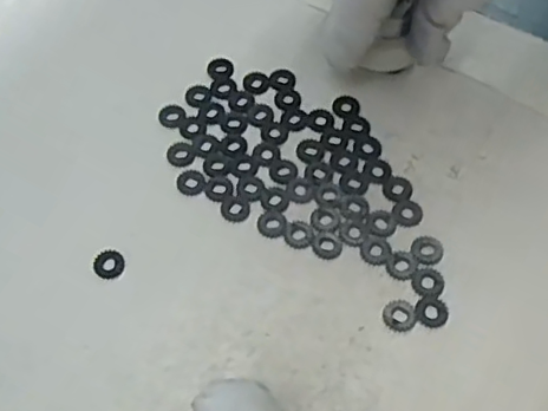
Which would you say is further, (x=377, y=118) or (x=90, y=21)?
(x=90, y=21)

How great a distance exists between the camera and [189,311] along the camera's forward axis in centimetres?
23.1

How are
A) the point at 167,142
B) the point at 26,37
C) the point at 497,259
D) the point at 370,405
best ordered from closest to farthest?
the point at 370,405 < the point at 497,259 < the point at 167,142 < the point at 26,37

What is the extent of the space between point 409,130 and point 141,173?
0.10m

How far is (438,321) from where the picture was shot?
228 mm

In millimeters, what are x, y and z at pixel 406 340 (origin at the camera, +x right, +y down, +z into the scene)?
(43, 44, 226)

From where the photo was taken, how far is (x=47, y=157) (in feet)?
0.84

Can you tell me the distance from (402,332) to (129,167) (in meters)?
0.12

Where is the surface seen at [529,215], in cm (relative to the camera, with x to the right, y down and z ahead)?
(9.1, 0.4, 24.8)

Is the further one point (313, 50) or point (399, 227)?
point (313, 50)

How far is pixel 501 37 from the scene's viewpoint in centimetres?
29.4

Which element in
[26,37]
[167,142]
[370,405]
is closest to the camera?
[370,405]

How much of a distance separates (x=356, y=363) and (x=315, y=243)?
0.04 metres

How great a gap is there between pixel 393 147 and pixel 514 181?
0.148 ft

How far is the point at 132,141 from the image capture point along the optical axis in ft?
0.86

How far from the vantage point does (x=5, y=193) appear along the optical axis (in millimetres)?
249

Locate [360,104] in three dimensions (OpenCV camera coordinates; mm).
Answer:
(34, -40, 274)

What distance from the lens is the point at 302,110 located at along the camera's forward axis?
273mm

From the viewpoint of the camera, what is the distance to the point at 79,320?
22.9 centimetres

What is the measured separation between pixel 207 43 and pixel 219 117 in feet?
0.14

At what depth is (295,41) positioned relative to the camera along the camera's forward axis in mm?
291

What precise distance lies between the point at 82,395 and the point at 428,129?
15.9 cm
